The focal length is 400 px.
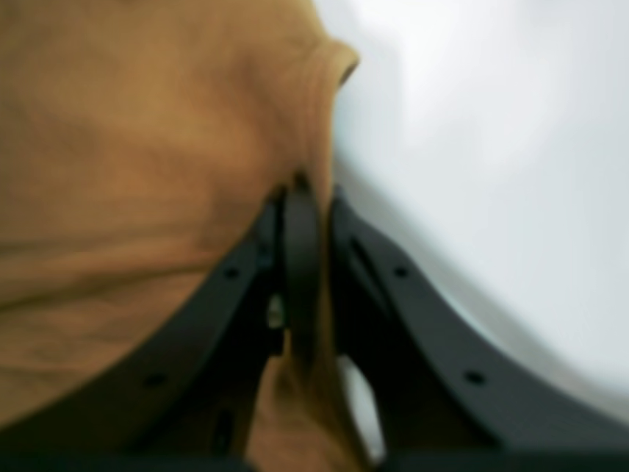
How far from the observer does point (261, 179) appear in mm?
143

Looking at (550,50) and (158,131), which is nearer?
(550,50)

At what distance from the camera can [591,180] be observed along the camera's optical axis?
0.11 metres

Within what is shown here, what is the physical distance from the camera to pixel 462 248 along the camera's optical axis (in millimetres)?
122

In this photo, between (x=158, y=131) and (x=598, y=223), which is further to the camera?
(x=158, y=131)

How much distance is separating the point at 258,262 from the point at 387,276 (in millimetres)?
28

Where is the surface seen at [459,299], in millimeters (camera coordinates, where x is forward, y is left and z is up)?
(122, -44, -19)

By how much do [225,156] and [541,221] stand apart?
0.350ft

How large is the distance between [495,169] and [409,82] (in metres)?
0.04

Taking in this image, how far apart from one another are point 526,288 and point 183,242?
118mm

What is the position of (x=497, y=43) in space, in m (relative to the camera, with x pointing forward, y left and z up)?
(0.120, -0.055, 0.058)

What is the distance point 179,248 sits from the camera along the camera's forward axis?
15.5 cm

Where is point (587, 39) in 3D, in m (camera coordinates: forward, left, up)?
(0.109, -0.075, 0.054)

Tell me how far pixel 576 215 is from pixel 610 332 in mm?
32

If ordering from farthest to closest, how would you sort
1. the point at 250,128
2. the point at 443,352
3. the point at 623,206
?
1. the point at 250,128
2. the point at 623,206
3. the point at 443,352

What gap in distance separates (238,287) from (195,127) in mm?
95

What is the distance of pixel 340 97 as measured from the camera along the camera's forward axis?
142mm

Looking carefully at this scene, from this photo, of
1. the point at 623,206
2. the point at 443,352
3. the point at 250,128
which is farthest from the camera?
the point at 250,128

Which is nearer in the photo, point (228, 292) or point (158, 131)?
point (228, 292)

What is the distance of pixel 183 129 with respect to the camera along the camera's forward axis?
0.16 m

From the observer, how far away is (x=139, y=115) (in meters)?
0.16

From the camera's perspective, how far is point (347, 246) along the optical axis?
92 millimetres

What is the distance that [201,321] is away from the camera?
0.234 ft
